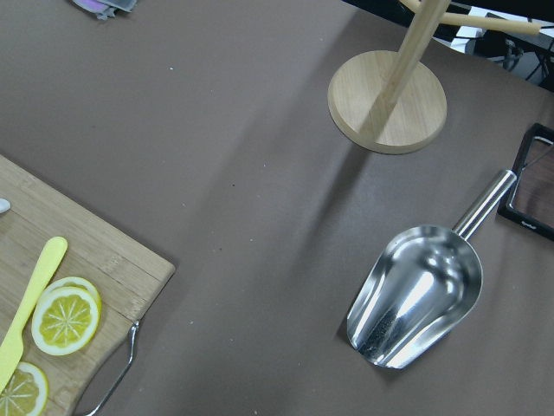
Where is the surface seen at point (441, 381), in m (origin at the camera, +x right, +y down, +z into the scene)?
(0.159, 0.170, 0.389)

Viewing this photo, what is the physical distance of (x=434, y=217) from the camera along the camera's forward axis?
45.6 cm

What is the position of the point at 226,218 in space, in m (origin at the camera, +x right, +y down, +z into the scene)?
(-0.057, 0.013, 0.444)

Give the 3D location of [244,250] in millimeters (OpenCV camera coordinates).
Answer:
(-36, 48, 431)

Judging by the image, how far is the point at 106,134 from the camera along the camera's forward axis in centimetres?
47.8

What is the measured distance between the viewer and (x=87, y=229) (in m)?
0.415

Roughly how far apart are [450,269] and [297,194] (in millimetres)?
178

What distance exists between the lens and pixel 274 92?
0.512m

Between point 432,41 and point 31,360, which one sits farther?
point 432,41

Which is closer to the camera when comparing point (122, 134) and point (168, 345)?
point (168, 345)

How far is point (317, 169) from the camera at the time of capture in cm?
47.3

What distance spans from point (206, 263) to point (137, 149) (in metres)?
0.164

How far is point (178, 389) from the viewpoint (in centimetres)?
37.6

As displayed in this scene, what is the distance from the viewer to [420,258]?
0.392 meters

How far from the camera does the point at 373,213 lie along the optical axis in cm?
45.4

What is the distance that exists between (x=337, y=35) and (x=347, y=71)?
7.3cm

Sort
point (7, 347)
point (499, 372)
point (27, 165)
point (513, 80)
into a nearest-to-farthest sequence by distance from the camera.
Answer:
point (7, 347) < point (499, 372) < point (27, 165) < point (513, 80)

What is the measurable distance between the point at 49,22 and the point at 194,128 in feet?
0.867

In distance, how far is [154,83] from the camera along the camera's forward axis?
1.669 feet

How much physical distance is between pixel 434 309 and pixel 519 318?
10.4 cm

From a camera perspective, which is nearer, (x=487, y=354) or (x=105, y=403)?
(x=105, y=403)

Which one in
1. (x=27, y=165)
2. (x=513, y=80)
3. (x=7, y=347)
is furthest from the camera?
(x=513, y=80)

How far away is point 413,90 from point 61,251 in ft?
1.458
